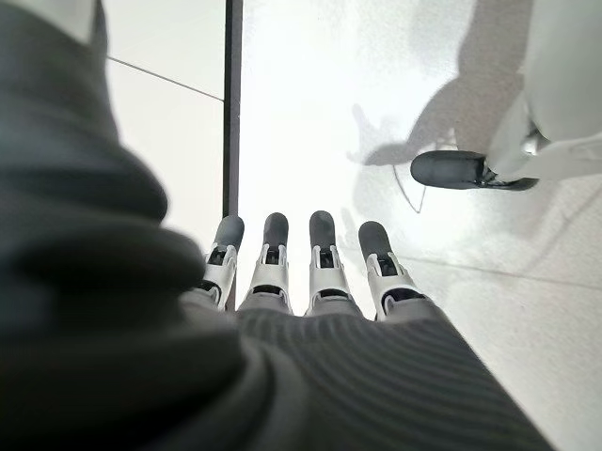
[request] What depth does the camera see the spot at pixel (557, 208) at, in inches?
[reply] 16.7
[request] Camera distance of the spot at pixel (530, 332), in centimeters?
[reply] 45.4
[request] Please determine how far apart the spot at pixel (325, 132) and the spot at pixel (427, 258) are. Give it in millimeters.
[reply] 313
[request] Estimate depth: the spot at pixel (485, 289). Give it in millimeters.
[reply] 476
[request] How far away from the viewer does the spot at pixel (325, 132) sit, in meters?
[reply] 0.568
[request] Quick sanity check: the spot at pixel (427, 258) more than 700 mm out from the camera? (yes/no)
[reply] No.
